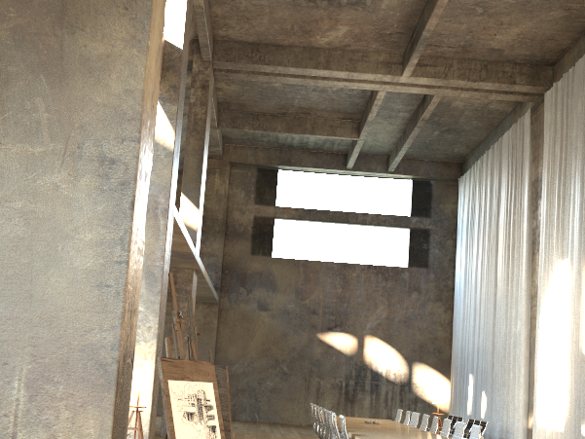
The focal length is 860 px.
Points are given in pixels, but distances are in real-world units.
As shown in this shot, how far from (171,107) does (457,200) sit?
18.8 meters

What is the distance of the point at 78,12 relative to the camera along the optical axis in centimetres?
568

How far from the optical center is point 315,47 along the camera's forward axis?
67.8ft

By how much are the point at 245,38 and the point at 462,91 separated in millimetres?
5505

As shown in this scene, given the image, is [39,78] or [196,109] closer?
[39,78]

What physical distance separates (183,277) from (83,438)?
14406 mm

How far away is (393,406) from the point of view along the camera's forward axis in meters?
28.5

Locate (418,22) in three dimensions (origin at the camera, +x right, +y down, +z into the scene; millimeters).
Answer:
(2708, -4230, 18858)

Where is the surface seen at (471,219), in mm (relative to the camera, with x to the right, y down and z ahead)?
(5594, 17, 26909)

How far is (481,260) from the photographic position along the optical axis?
82.8 ft

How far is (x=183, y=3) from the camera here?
512 inches

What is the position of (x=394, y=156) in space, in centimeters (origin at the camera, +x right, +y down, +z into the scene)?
(333, -204, 2817)

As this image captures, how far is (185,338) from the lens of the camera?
63.3ft

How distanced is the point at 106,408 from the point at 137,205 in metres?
1.32

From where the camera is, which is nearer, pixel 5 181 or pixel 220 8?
pixel 5 181

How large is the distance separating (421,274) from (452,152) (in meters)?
4.24

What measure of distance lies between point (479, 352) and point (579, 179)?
8119 millimetres

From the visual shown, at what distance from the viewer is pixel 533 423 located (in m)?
19.3

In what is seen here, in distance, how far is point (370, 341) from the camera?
94.8ft

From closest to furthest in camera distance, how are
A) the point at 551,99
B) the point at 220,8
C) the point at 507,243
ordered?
the point at 220,8, the point at 551,99, the point at 507,243

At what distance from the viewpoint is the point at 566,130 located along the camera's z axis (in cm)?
1897

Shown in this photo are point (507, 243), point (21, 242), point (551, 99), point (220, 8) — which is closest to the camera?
point (21, 242)
